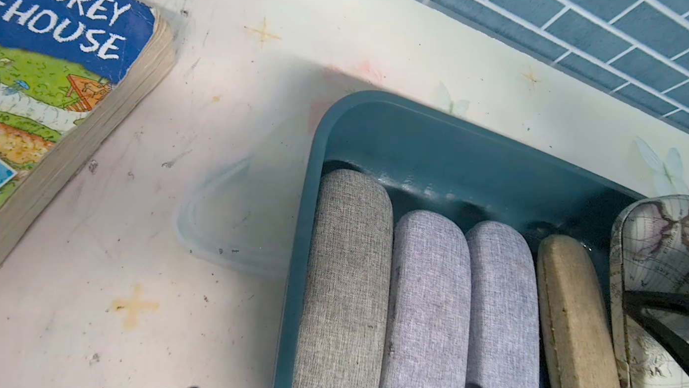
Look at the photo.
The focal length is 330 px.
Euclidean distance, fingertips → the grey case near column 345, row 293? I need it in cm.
10.6 centimetres

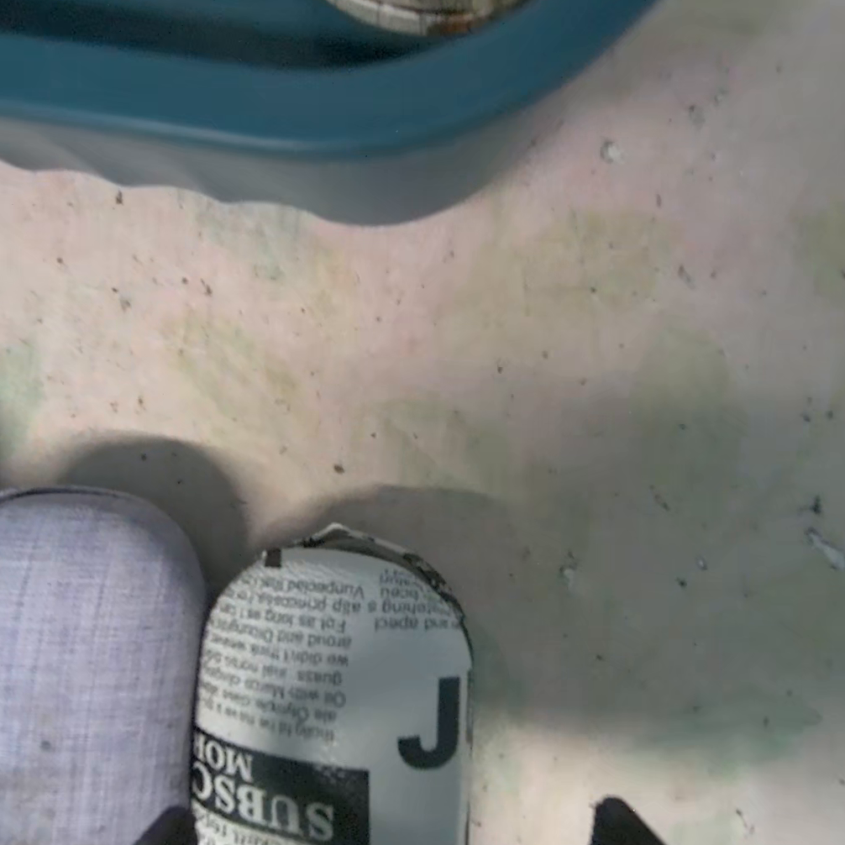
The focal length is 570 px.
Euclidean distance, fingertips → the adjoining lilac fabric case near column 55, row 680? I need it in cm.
7.1 centimetres

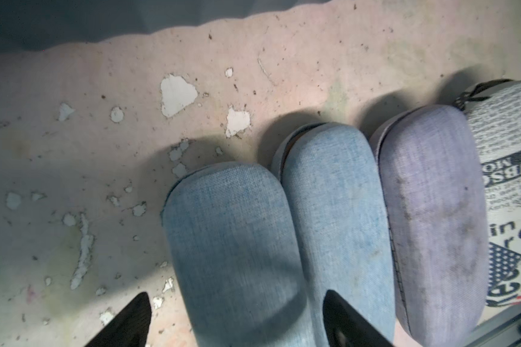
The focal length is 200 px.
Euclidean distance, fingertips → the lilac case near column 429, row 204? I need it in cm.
11.5 centimetres

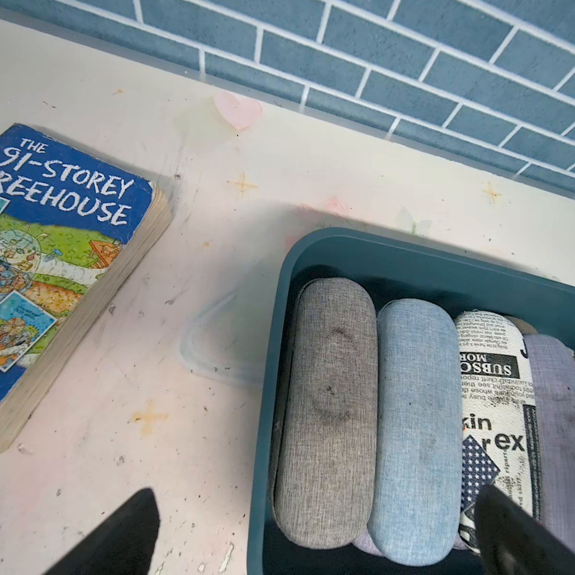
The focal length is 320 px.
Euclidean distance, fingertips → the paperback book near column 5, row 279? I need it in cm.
24.7 centimetres

